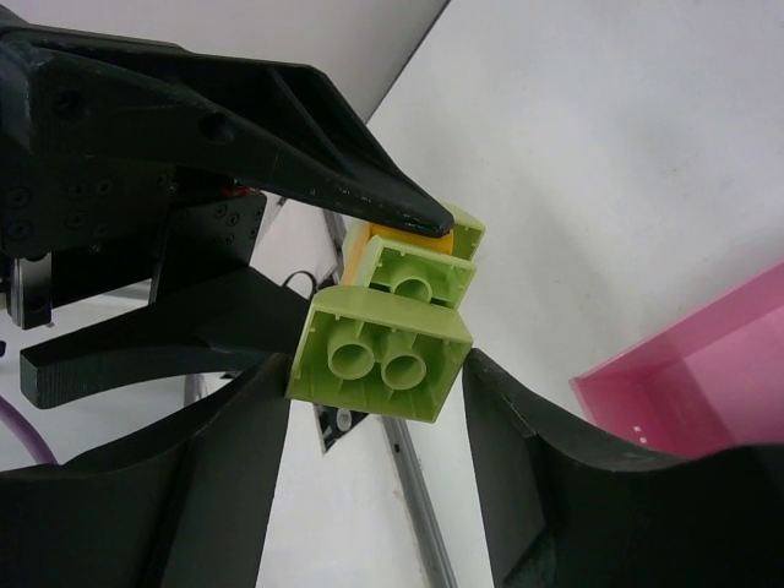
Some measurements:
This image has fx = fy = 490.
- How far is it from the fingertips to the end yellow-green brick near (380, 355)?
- 1.1 cm
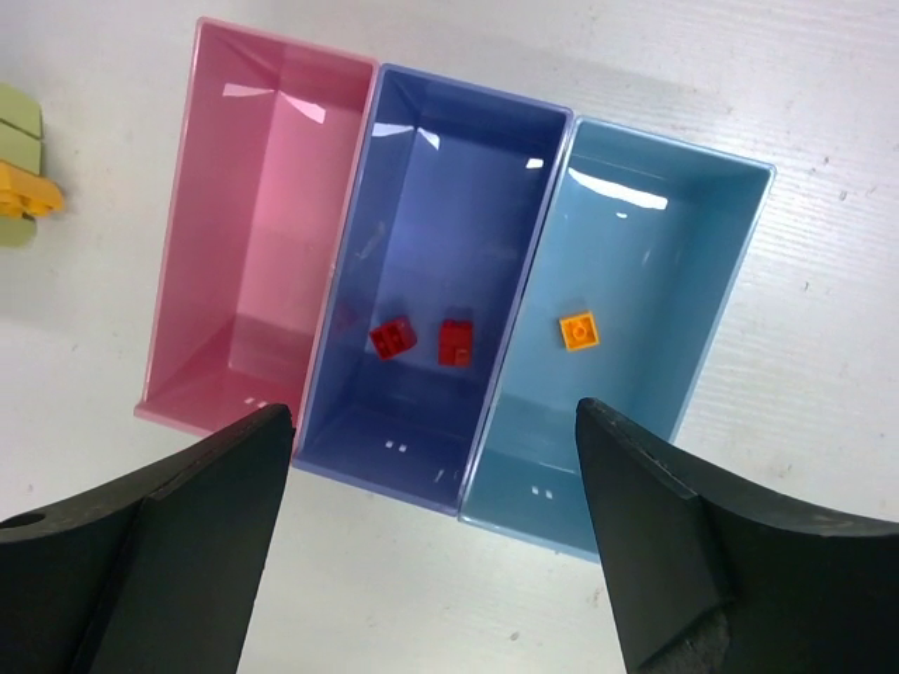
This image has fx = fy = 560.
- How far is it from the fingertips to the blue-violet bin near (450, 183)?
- 16.0 cm
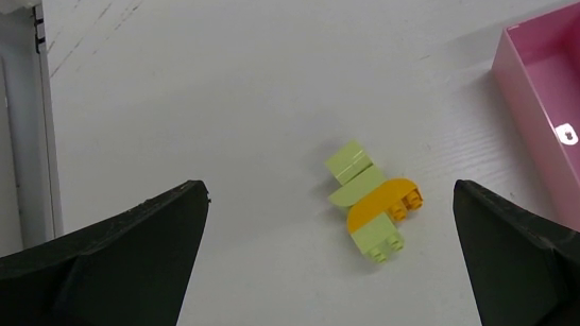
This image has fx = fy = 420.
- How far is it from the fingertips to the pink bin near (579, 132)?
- 28.5 cm
